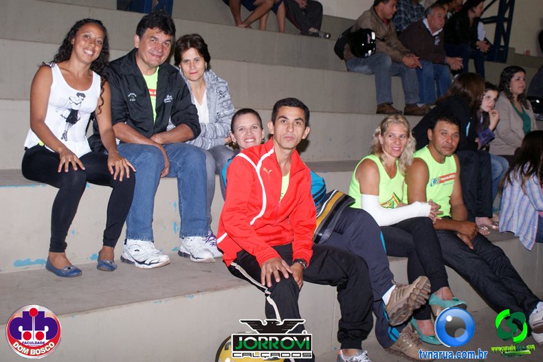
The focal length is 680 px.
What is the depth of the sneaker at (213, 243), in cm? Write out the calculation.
Edge pixels: (208, 230), (218, 258)
Physical size across the line of sight ≈ 15.9 cm
Size in pixels = √((218 − 208)² + (258 − 230)²) = 30 px
Depth = focal length × physical size ÷ size in pixels = 680 × 15.9 ÷ 30 = 360.4 cm
